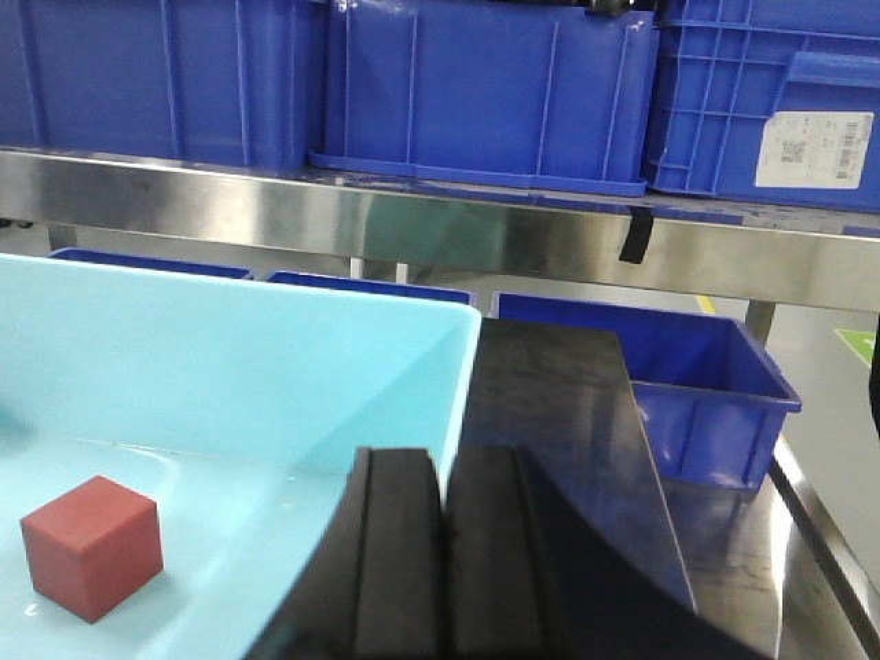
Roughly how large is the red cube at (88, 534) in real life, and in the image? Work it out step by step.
Real size ≈ 4.7 cm
Edge pixels: (65, 494), (125, 597)
Size in the image = √((125 - 65)² + (597 - 494)²) = 119 px
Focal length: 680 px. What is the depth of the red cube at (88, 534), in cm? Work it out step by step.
Depth = focal length · real size / size in the image = 680 · 4.7 / 119 = 26.9 cm
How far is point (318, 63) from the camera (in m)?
0.683
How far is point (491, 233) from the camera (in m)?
0.538
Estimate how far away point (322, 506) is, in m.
0.327
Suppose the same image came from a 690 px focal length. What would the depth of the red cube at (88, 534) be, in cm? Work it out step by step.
Depth = focal length · real size / size in the image = 690 · 4.7 / 119 = 27.3 cm
